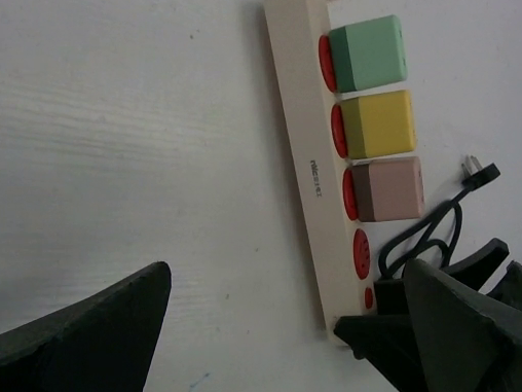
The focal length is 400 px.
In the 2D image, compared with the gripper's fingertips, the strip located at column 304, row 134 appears higher.
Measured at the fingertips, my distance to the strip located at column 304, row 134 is 136 mm.
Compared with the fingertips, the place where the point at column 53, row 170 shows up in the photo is higher.
